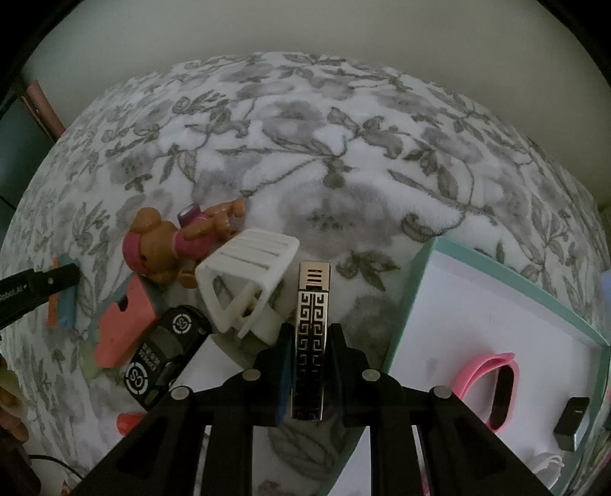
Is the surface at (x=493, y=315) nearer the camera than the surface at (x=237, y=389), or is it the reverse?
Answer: surface at (x=237, y=389)
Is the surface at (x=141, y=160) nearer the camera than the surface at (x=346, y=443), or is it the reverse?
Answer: surface at (x=346, y=443)
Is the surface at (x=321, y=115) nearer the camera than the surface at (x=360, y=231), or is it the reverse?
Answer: surface at (x=360, y=231)
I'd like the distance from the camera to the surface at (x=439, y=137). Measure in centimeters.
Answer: 17.5
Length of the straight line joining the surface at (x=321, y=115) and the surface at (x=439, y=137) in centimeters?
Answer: 11.5
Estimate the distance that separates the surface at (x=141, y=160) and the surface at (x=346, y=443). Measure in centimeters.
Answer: 28.8
